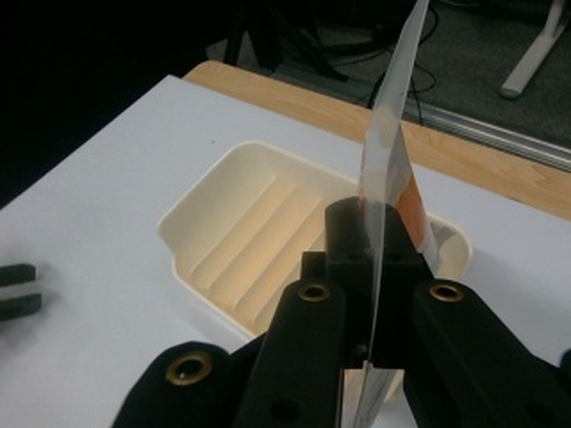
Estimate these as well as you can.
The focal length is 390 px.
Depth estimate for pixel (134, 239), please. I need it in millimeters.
458 millimeters
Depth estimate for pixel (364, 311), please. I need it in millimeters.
82 millimeters
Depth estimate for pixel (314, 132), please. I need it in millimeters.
499 millimeters
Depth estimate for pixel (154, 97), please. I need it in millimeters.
619 millimeters
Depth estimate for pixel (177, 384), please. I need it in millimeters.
55 millimeters
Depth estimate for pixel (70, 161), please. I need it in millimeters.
569 millimeters
